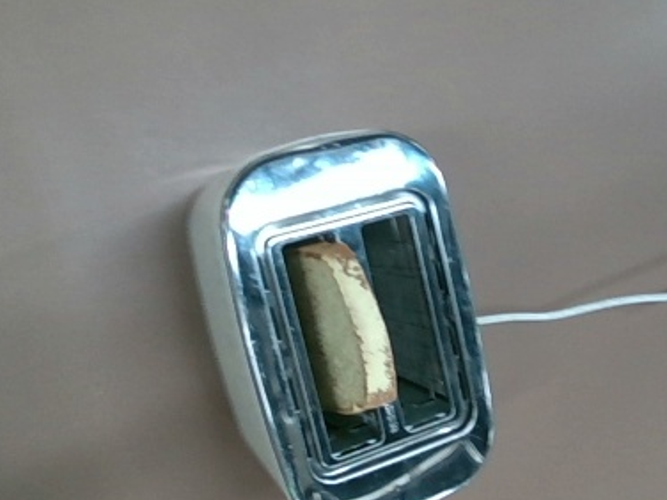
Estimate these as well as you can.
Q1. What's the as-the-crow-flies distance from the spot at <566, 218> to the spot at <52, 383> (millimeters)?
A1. Approximately 497 mm

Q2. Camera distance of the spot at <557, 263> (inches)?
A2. Approximately 26.9 in

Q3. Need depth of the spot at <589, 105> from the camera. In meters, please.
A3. Approximately 0.693 m

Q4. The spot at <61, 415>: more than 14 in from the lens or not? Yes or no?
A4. Yes

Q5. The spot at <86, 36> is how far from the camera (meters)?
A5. Approximately 0.544 m

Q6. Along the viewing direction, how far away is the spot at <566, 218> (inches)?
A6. Approximately 27.0 in

